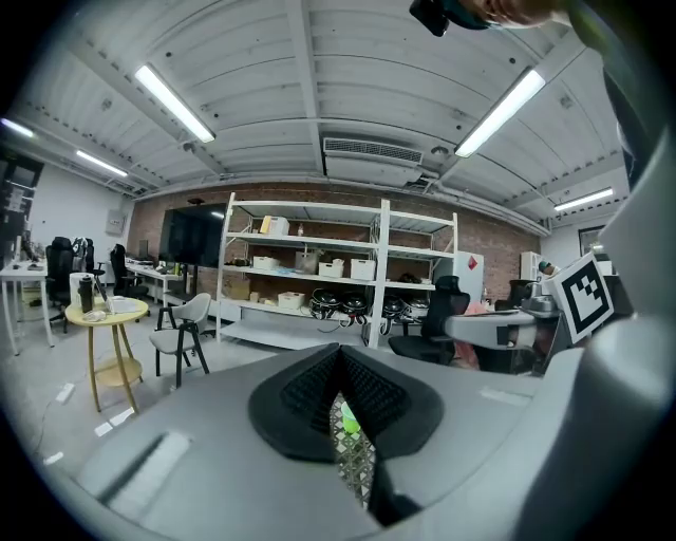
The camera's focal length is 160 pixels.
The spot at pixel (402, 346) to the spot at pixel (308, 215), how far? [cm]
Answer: Around 201.7 cm.
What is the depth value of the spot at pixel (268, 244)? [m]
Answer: Around 2.375 m.
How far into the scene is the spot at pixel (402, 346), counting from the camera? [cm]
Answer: Around 139.6 cm.
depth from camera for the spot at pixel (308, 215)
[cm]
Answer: Around 222.2 cm.
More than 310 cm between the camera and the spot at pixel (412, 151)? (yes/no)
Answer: No.
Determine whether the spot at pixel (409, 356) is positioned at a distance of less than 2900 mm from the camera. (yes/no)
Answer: Yes.
